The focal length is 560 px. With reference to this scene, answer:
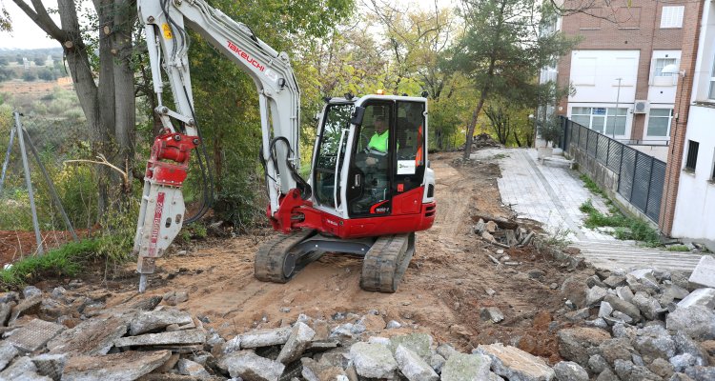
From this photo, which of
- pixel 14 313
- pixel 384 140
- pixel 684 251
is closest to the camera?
pixel 14 313

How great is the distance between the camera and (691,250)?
36.1 ft

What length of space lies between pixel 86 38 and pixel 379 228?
5.96 m

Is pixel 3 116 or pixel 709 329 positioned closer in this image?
pixel 709 329

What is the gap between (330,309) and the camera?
6.42 metres

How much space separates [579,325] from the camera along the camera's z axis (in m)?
5.85

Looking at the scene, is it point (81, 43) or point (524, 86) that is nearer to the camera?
point (81, 43)

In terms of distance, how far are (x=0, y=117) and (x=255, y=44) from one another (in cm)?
737

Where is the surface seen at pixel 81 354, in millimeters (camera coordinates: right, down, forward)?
(-2302, 1371, 4633)

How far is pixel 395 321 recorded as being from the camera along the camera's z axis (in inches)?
241

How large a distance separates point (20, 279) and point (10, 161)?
381 centimetres

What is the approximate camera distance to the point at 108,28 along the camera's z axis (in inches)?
346

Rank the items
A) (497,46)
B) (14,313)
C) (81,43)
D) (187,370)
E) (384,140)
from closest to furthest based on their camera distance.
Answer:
(187,370)
(14,313)
(384,140)
(81,43)
(497,46)

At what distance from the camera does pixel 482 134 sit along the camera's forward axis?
33.9 meters

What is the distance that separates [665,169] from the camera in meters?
13.4

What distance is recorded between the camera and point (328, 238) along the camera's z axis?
7672mm

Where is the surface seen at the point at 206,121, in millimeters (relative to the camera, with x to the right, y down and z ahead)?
(-2884, -1319, 10602)

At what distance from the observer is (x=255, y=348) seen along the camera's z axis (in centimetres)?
502

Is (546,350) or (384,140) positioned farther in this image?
(384,140)

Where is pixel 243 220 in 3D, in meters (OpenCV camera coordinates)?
(-2.30, 0.61, 11.20)

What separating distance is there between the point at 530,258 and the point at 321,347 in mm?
5627

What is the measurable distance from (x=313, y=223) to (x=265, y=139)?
1.34 metres

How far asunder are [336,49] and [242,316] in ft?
38.9
